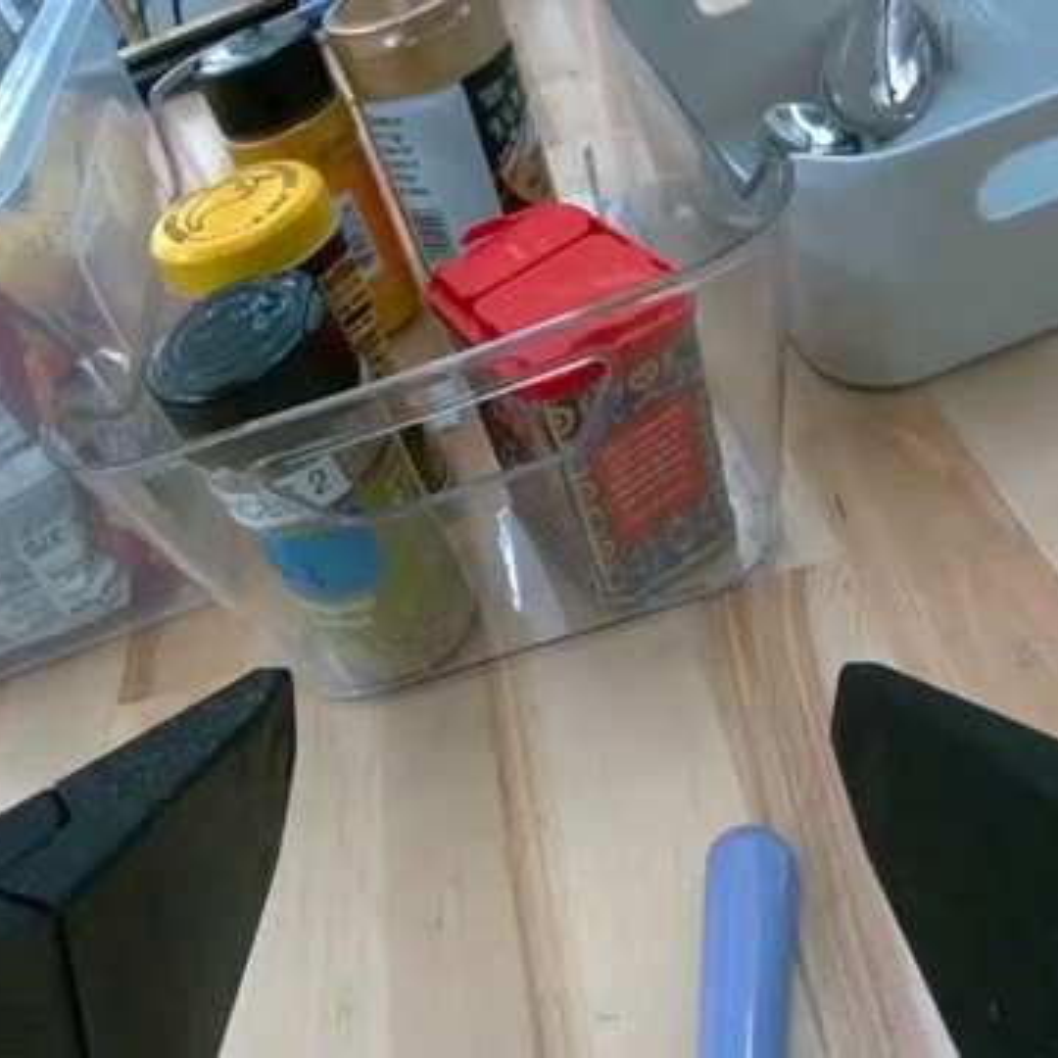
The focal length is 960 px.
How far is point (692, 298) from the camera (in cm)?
18.9
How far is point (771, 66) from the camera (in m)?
0.379
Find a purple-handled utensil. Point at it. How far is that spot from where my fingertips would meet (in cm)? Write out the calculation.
Where the fingertips would meet: pixel (566, 707), depth ≈ 11.0 cm
Purple-handled utensil: pixel (750, 912), depth ≈ 18.9 cm
Forward = object depth − fingertip depth = 18.9 − 11.0 = 7.9 cm
Right of the fingertips ≈ 4.4 cm
Down from the fingertips ≈ 5.5 cm
Straight-line distance = √(forward² + right² + down²) = √(7.9² + 4.4² + 5.5²) = 10.6 cm
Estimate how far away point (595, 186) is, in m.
0.390
